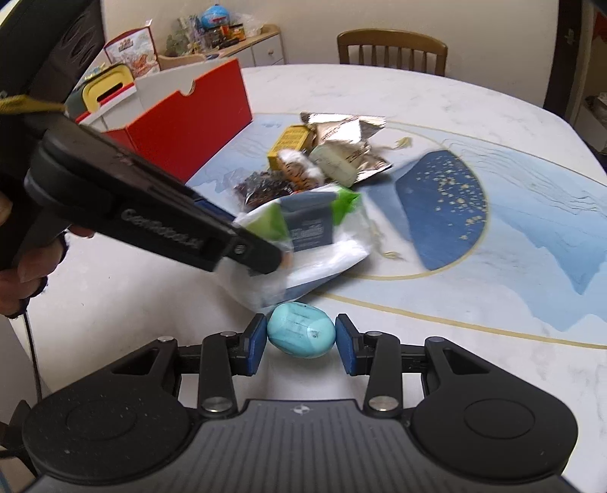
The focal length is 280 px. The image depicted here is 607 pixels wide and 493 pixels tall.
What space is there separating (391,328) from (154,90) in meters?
0.54

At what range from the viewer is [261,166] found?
1.034 ft

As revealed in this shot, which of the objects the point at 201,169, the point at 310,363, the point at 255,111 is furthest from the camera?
the point at 255,111

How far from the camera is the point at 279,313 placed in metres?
0.14

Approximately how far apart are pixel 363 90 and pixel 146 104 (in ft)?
1.38

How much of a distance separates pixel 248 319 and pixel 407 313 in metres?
0.11

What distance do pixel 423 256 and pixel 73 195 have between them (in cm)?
22.4

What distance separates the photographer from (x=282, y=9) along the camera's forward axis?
908 mm

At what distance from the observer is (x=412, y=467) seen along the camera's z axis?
0.04m

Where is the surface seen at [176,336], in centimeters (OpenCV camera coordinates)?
(-9.4, 6.3, 19.5)

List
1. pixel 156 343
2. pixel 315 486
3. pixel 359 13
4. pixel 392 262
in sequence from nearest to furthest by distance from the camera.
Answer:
pixel 315 486
pixel 156 343
pixel 392 262
pixel 359 13

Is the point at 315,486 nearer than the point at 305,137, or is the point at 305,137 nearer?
the point at 315,486

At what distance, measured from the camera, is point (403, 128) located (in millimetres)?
340

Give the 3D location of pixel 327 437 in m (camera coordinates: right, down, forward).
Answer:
(0.005, 0.036, 0.047)

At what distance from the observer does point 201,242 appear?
104mm

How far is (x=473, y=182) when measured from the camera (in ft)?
0.85

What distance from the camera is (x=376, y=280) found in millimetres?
206

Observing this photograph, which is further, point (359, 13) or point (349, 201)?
point (359, 13)

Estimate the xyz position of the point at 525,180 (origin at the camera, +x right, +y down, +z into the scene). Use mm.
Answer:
(273, -88, 257)

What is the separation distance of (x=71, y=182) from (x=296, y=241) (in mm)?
133

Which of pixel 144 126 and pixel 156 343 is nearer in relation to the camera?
pixel 156 343

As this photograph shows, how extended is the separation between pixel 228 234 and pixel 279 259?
5.8 cm

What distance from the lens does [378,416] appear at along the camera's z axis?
53 mm
